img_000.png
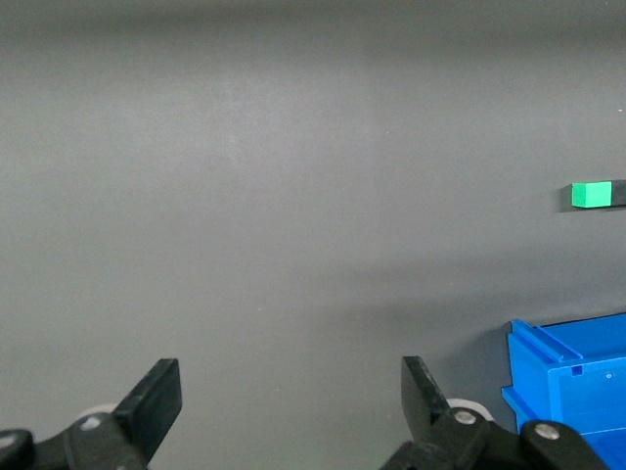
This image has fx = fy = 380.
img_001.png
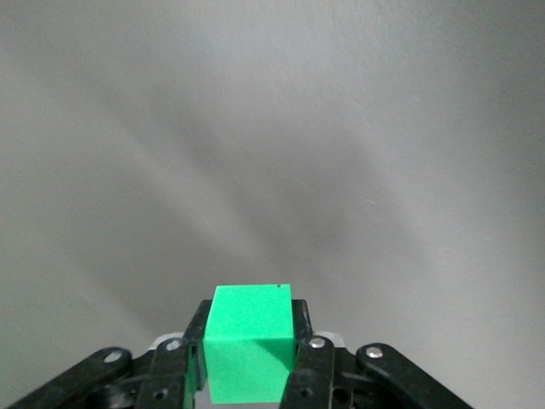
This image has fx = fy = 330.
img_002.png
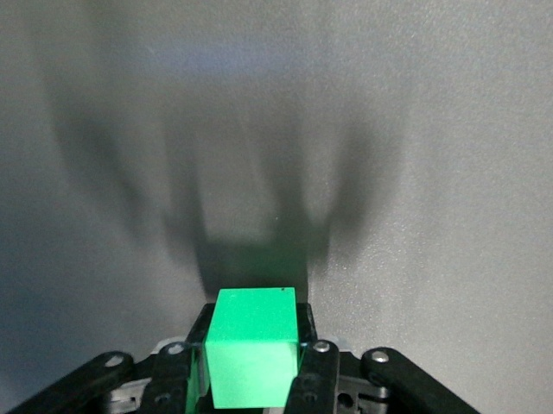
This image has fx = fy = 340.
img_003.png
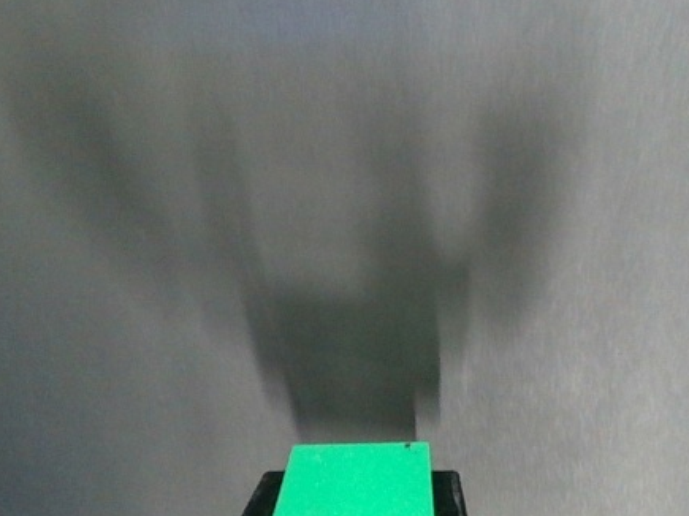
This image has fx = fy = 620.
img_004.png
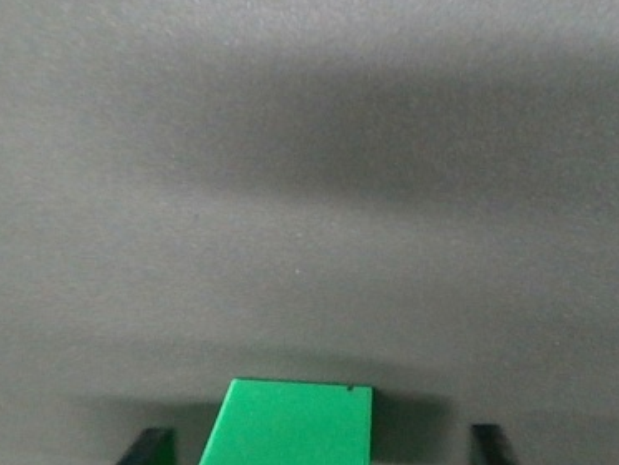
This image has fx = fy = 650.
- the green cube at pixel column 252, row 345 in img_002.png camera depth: 11.7 cm.
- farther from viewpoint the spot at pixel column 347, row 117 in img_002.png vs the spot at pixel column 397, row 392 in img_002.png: The spot at pixel column 347, row 117 in img_002.png.
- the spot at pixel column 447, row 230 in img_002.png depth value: 13.9 cm.
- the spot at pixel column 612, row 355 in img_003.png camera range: 15.6 cm.
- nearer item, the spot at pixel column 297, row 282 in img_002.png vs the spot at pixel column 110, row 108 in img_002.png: The spot at pixel column 110, row 108 in img_002.png.
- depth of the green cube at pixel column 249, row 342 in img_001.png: 11.8 cm.
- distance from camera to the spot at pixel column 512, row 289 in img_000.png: 59.9 cm.
